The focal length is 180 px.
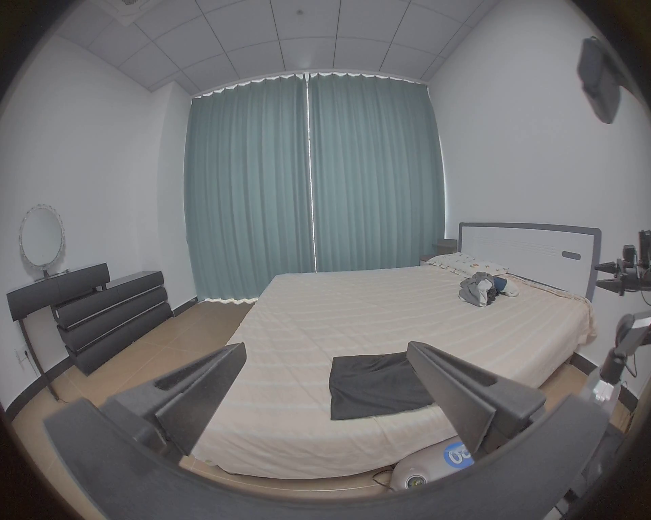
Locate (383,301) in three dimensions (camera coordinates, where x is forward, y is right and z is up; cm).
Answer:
(94.7, 32.7, -23.1)

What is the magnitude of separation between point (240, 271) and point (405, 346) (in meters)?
1.99

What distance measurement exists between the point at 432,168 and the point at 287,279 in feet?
7.16

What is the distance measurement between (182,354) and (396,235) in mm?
2396

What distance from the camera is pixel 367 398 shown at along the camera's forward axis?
350mm

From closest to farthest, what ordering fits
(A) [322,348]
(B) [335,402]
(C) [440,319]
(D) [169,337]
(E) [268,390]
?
(B) [335,402] → (E) [268,390] → (A) [322,348] → (C) [440,319] → (D) [169,337]

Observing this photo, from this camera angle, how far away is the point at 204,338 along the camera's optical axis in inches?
49.43

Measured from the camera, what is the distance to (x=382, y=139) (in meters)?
1.78

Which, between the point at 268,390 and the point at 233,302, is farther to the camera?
the point at 233,302

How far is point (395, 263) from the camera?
207.2 cm

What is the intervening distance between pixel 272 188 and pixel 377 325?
1.78 metres

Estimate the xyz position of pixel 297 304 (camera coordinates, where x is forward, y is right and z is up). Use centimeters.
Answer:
(97.1, -15.7, -24.9)

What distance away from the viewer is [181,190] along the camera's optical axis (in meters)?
1.75

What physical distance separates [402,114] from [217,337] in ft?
10.41

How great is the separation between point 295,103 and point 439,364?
8.329ft

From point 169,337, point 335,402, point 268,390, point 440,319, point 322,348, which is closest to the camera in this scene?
point 335,402

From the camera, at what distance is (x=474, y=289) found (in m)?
0.79

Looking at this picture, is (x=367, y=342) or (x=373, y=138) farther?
(x=373, y=138)

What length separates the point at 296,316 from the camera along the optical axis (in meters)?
0.83

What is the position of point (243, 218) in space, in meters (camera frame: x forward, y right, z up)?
(1.904, -0.938, 0.482)

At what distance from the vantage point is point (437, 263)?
160.6 cm

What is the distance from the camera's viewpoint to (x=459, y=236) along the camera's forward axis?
1.68m

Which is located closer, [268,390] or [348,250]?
[268,390]
